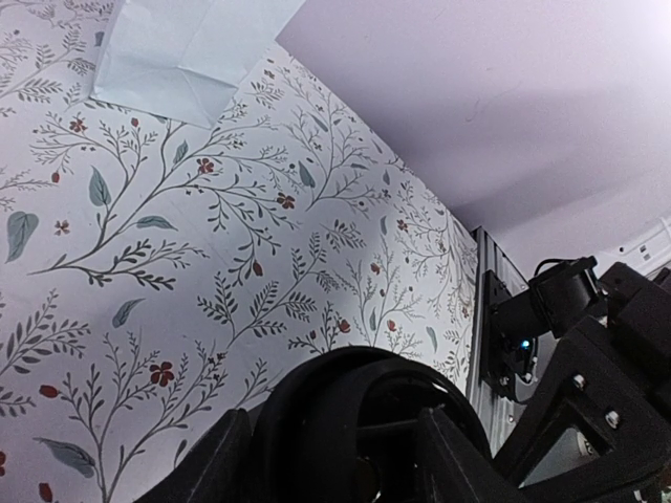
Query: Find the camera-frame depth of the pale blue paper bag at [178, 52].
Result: approximately 213 mm
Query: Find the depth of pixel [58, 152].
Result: approximately 183 mm
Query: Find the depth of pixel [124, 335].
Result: approximately 164 mm
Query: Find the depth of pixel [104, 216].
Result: approximately 189 mm
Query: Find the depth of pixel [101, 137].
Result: approximately 211 mm
